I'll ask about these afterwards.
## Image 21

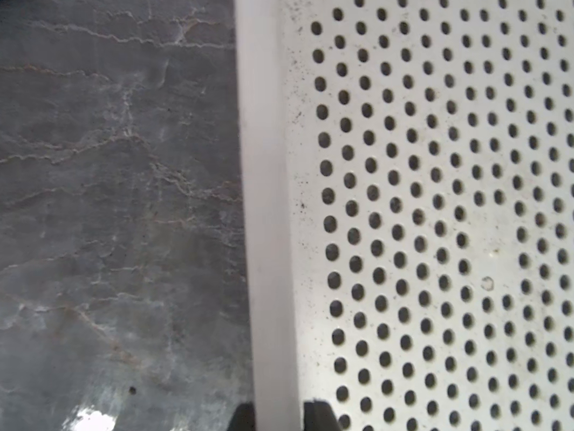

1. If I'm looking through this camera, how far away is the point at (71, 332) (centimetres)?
It's roughly 14.8 cm from the lens.
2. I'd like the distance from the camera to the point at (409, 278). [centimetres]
16.2 cm, roughly.
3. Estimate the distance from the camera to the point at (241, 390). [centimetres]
16.2 cm or so.
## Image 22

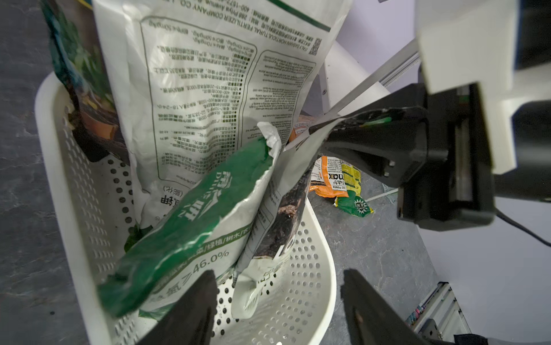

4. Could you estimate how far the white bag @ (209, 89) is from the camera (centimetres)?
Maybe 14.5 cm.
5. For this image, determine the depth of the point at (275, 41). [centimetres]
14.8 cm, roughly.
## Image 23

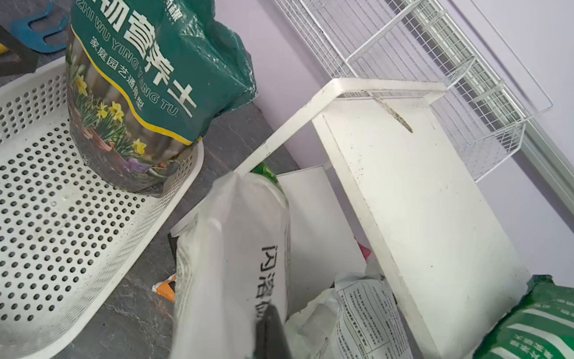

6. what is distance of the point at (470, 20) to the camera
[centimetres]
About 45.6 cm from the camera.
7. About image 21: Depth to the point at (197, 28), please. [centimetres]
Looks like 16.0 cm.
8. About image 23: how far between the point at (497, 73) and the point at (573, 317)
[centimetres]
It's about 36.0 cm.
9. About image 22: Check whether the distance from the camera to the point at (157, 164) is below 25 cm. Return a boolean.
True
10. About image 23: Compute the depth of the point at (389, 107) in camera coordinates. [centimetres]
The depth is 29.2 cm.
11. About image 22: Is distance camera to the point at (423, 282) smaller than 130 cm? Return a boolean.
True
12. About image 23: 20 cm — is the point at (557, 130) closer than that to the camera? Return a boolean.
False
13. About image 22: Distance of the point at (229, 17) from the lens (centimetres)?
The depth is 11.9 cm.
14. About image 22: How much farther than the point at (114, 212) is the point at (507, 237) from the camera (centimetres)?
Close to 31.4 cm.
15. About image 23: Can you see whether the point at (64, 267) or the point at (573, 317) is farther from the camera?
The point at (64, 267) is the farther one.
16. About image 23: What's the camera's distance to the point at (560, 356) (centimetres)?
19.7 cm.
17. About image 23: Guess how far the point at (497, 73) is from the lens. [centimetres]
47.0 cm.
